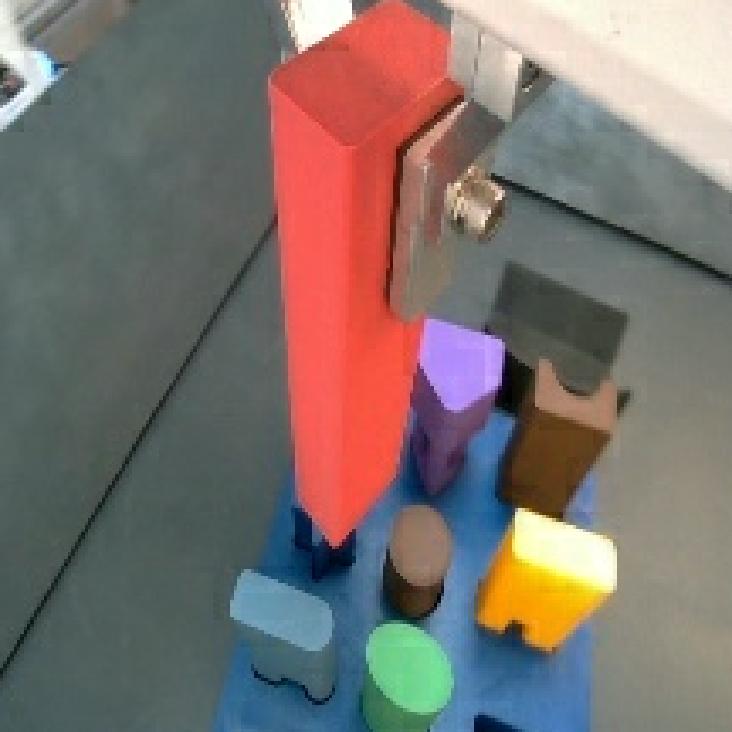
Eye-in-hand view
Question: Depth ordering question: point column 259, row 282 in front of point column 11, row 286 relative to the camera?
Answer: no

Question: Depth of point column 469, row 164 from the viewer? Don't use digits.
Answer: twelve centimetres

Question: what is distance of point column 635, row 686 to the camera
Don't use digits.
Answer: forty centimetres

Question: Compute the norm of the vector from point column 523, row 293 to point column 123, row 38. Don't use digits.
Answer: forty-two centimetres

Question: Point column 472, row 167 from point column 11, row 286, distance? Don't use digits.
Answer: forty-one centimetres

